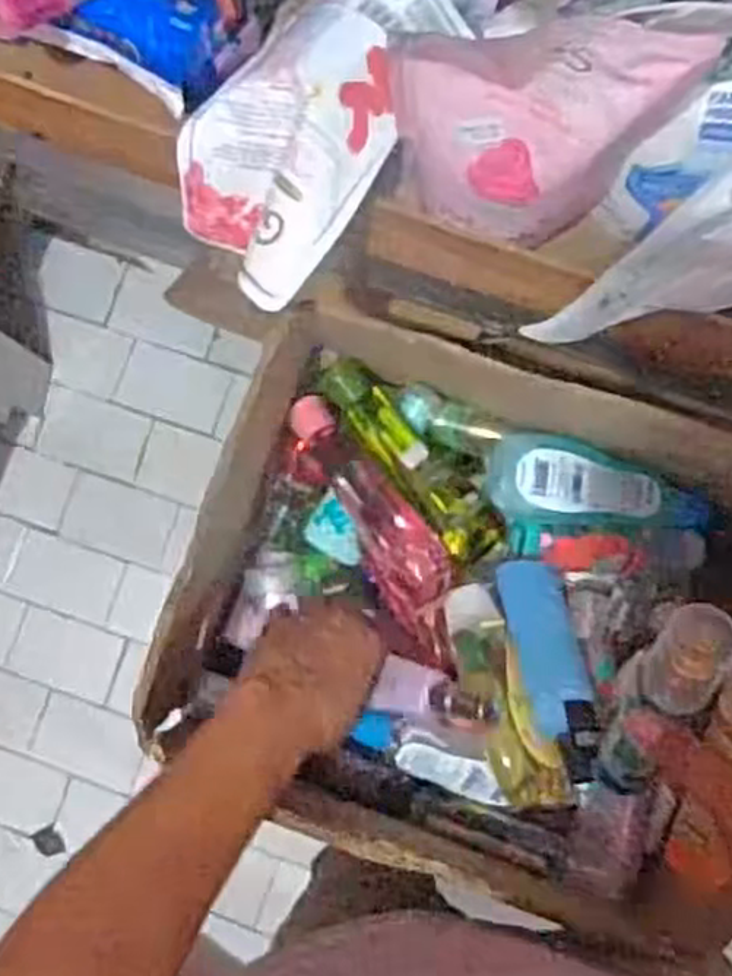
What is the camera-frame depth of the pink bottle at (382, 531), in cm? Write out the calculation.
Edge pixels: (310, 393), (450, 666)
Actual span across the view ≈ 21.0 cm
Apparent span = √((450 - 310)² + (666 - 393)²) = 307 px
Focal length ≈ 1010 px
Distance = focal length · actual span / apparent span = 1010 · 21.0 / 307 = 69.1 cm
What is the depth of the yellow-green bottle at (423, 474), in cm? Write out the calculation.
Edge pixels: (338, 356), (497, 550)
Actual span across the view ≈ 17.4 cm
Apparent span = √((497 - 338)² + (550 - 356)²) = 251 px
Distance = focal length · actual span / apparent span = 1010 · 17.4 / 251 = 70.0 cm
